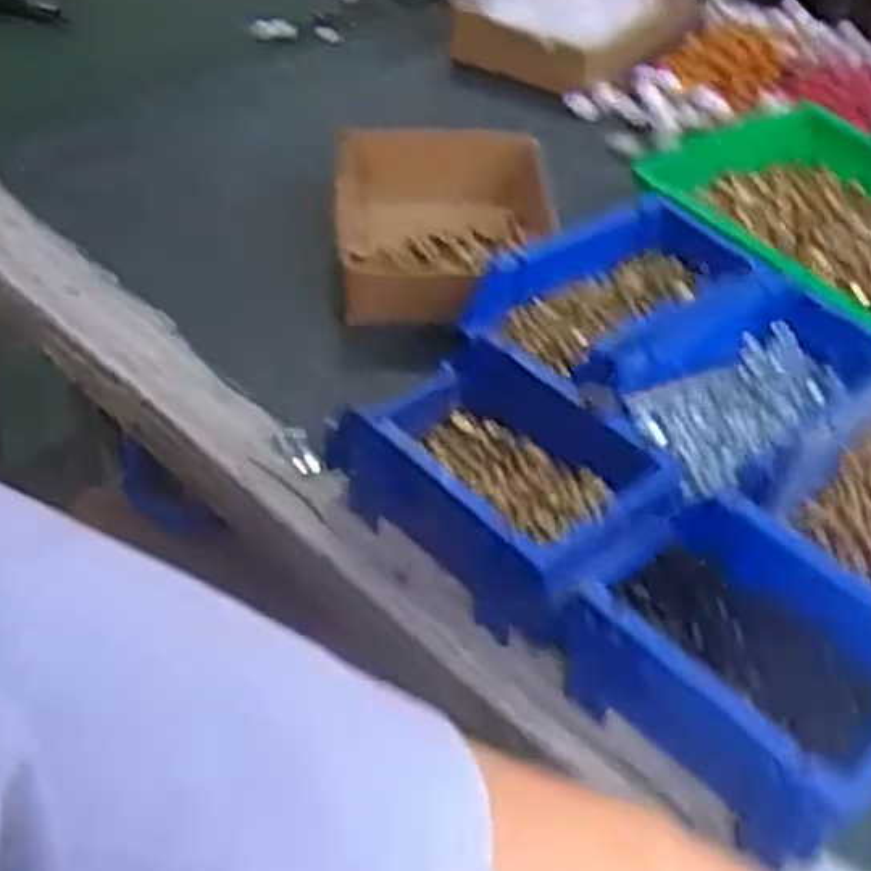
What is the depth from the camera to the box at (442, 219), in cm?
81.9
